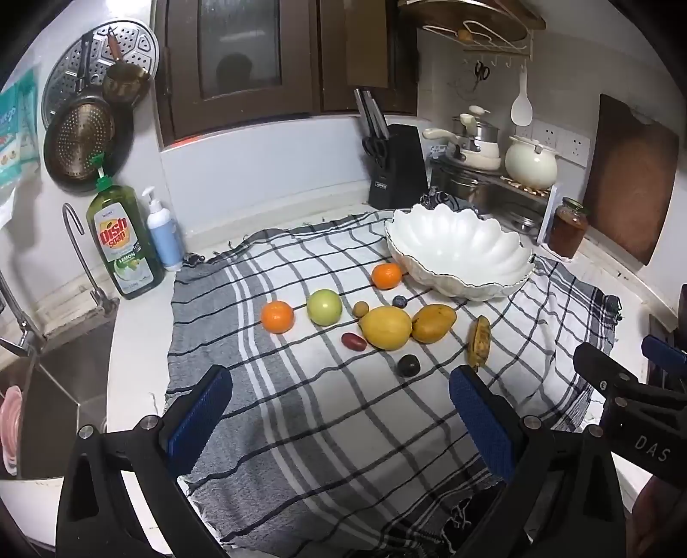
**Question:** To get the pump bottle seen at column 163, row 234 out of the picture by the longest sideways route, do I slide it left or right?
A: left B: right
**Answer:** B

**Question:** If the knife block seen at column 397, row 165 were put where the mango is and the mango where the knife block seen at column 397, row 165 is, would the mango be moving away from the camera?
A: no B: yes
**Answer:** B

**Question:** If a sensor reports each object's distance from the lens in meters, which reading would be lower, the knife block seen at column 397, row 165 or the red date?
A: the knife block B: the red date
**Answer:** B

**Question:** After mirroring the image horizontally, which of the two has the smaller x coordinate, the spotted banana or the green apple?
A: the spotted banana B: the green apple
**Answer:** A

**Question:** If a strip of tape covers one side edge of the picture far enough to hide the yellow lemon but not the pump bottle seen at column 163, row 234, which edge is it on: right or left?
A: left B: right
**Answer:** B

